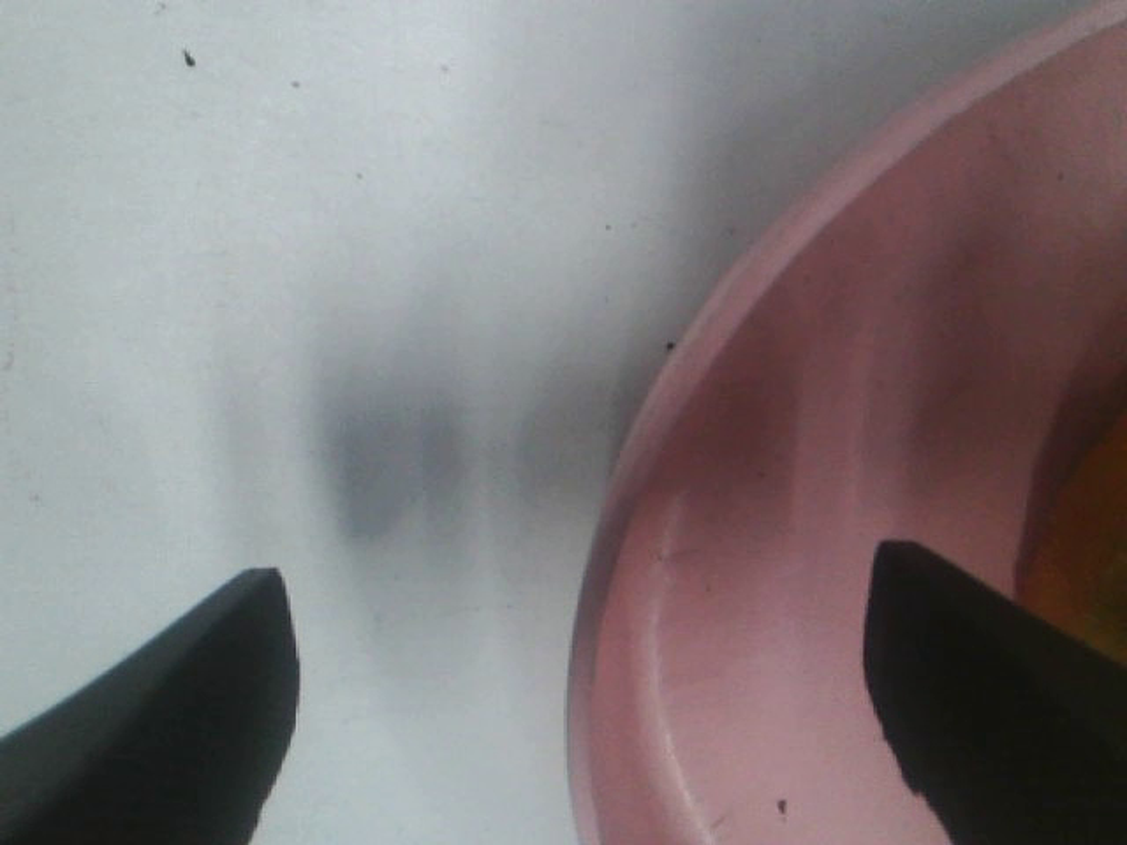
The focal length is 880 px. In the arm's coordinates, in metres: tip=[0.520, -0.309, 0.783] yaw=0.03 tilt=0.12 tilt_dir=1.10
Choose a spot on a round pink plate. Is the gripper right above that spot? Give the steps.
Round pink plate: at (620, 477)
Where the gripper would land: (557, 569)
Offset right in the picture ≈ 0.009 m
Offset up in the picture ≈ 0.015 m
Picture right, in the arm's axes = (cos(yaw), sin(yaw)) = (cos(0.03), sin(0.03)) = (1.000, 0.030)
Picture up, in the arm's axes = (-sin(yaw), cos(yaw)) = (-0.030, 1.000)
Move = offset right · picture right + offset up · picture up = 0.009 · (1.000, 0.030) + 0.015 · (-0.030, 1.000) = (0.009, 0.015) m
Goal = tip + move = (0.520, -0.309) + (0.009, 0.015) = (0.529, -0.294) m
Distance to move = √(0.009² + 0.015²) = 0.017 m
Lined up (within 0.02 m)? 0.017 < 0.02, so yes
